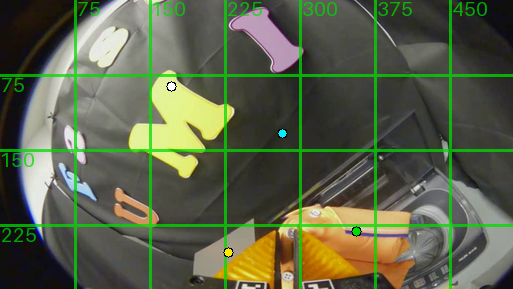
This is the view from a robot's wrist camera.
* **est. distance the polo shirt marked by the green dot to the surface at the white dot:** 61 cm.
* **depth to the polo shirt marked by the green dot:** 12 cm.
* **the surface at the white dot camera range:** 51 cm.
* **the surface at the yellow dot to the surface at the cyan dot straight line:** 50 cm.
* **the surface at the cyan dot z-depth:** 68 cm.
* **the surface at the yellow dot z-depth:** 38 cm.
